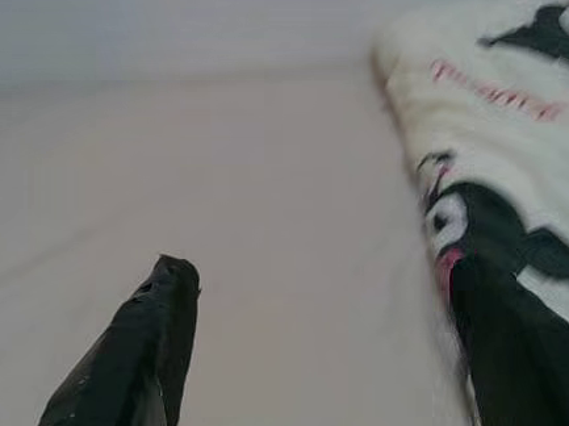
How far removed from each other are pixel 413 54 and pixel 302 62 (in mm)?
223

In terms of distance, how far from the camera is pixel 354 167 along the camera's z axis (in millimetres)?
611

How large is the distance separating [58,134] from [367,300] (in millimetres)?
515

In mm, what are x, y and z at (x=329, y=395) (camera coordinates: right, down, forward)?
(32, 130, 381)

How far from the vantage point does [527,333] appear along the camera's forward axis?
0.259ft

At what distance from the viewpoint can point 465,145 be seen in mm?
517

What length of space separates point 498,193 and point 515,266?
0.091 m

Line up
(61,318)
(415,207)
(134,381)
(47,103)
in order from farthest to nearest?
(47,103) > (415,207) > (61,318) > (134,381)

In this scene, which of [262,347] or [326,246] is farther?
[326,246]

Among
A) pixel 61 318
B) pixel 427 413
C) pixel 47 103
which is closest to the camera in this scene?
pixel 427 413

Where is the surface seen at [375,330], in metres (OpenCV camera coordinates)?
(0.071, 0.093, 0.424)

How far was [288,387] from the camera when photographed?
15.25 inches

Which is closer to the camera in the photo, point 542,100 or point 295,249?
point 295,249

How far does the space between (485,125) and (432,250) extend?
0.152 meters

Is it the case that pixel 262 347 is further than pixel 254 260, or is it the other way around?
pixel 254 260

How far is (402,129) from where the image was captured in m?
0.645

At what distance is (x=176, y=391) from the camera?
0.087 meters

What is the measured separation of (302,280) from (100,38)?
0.548 metres

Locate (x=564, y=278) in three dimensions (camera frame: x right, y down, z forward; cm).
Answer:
(19.4, 4.5, 37.5)

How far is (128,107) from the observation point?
782 mm

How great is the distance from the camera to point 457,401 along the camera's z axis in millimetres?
371

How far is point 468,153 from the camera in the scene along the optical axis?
1.662 ft
